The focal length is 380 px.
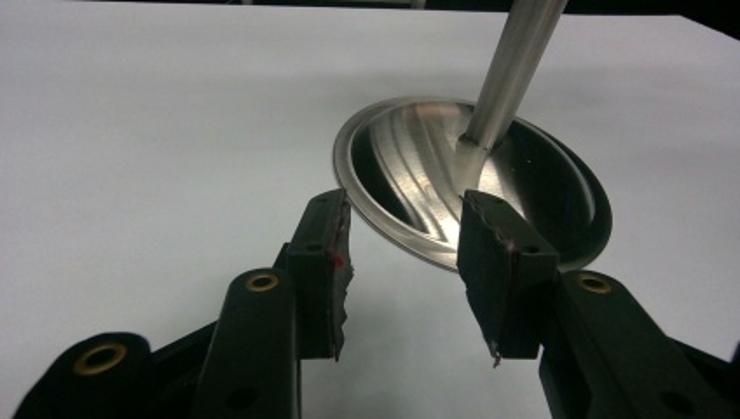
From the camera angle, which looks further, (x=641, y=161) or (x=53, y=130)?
(x=641, y=161)

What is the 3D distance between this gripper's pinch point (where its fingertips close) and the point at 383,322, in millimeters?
44

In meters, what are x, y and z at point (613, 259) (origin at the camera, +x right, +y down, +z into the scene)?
(0.111, 0.023, 0.172)

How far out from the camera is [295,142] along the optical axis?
0.662ft

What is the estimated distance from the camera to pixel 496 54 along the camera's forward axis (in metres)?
0.16

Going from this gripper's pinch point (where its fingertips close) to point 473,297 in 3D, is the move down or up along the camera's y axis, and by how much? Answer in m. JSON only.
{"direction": "down", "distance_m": 0.019}

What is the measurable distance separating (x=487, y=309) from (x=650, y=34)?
54.6 centimetres

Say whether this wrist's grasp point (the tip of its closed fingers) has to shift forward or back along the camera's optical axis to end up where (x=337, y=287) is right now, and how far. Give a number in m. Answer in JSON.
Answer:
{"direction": "back", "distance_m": 0.033}

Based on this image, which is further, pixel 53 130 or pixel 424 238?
pixel 53 130

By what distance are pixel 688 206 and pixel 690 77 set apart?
0.24 meters

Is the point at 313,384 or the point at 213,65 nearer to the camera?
the point at 313,384

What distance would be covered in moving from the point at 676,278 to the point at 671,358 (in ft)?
0.50

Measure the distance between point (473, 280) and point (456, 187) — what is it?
0.10 meters

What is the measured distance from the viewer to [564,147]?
0.23 meters

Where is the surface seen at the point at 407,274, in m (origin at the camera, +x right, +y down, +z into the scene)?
(0.015, 0.026, 0.150)

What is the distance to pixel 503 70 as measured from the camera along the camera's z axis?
0.16m

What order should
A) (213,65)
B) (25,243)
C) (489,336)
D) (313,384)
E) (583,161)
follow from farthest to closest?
1. (213,65)
2. (583,161)
3. (25,243)
4. (313,384)
5. (489,336)

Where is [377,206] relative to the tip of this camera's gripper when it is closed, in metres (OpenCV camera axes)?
(-0.006, -0.003, 0.057)

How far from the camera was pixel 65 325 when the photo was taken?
117mm

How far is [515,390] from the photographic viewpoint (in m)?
0.12

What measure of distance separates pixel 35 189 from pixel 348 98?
0.16 m

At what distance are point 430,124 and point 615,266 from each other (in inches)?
4.65

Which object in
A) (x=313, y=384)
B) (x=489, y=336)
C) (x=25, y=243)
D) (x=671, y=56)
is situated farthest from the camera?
(x=671, y=56)

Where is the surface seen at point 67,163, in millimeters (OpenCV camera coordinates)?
(-135, -21, 168)

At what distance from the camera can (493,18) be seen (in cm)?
41.3

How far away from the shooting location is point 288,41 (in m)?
0.29

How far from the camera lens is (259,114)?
21.6 cm
